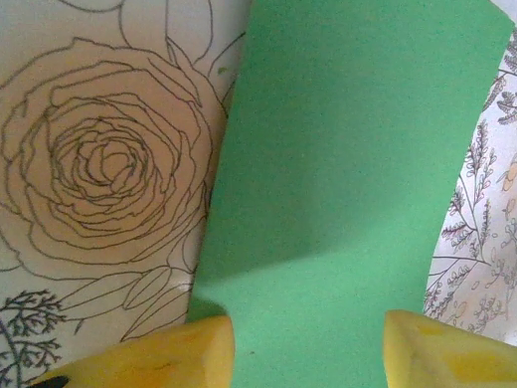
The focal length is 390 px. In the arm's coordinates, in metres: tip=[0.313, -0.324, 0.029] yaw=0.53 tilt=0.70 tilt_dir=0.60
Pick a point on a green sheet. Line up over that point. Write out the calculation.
Green sheet: at (346, 149)
Going straight down, the gripper lands at: (280, 309)
Error right in the image ≈ 0.021 m
Error up in the image ≈ 0.038 m
Image right, in the arm's axes = (cos(yaw), sin(yaw)) = (cos(0.53), sin(0.53)) = (0.863, 0.506)
Image up, in the arm's axes = (-sin(yaw), cos(yaw)) = (-0.506, 0.863)
Move = error right * image right + error up * image up = 0.021 * (0.863, 0.506) + 0.038 * (-0.506, 0.863) = (-0.001, 0.043) m
New position = tip + move = (0.313, -0.324) + (-0.001, 0.043) = (0.312, -0.281) m
Distance to move = sqrt((-0.001)^2 + 0.043^2) = 0.043 m
Lined up to begin with (within 0.02 m)? 0.043 >= 0.02, so no
